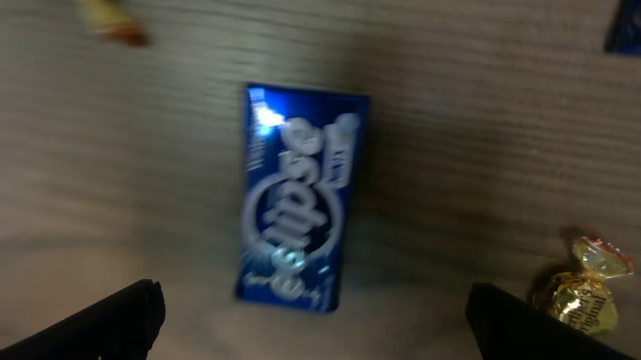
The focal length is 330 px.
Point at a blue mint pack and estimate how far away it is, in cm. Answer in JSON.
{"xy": [303, 123], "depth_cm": 9.9}
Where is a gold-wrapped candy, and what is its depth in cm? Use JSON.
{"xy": [575, 299], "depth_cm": 12.3}
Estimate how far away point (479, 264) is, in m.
0.13
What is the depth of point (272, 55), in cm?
11.6
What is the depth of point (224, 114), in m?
0.12
